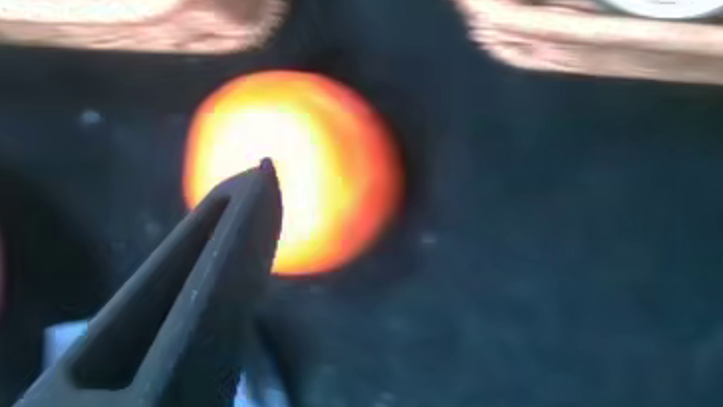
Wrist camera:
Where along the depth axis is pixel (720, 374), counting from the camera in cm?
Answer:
Measured from the camera, pixel (720, 374) is 23.3 centimetres away.
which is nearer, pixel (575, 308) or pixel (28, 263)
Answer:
In the depth comparison of pixel (575, 308) and pixel (28, 263), the closer one is pixel (575, 308).
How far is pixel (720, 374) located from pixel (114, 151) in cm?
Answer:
The straight-line distance between pixel (720, 374) and pixel (114, 151) is 27.1 centimetres.
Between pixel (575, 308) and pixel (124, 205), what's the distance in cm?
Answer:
The 3D distance between pixel (575, 308) and pixel (124, 205) comes to 19.9 centimetres.
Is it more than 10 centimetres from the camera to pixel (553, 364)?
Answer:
Yes
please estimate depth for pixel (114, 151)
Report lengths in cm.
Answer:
Measured from the camera, pixel (114, 151) is 30.2 centimetres away.
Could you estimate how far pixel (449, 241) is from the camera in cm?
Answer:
The picture puts pixel (449, 241) at a depth of 26.2 centimetres.
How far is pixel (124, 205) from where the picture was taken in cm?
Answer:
Seen from the camera, pixel (124, 205) lies at a depth of 30.1 centimetres.
